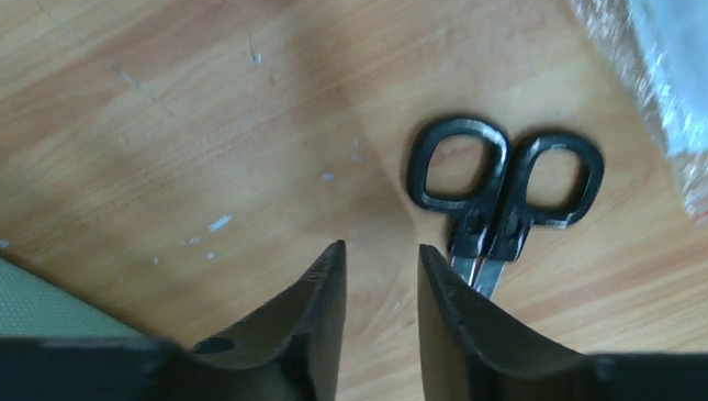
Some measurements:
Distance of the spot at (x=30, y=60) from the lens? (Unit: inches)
Roughly 5.3 in.
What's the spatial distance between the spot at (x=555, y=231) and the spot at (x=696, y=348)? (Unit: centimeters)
That's roughly 9.0 cm.
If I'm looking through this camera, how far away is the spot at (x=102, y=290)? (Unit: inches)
It's about 6.6 in away.
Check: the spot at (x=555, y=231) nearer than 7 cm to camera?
No
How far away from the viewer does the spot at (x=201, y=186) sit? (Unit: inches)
5.9 in or so.
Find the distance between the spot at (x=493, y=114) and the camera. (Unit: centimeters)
About 14.0 cm.
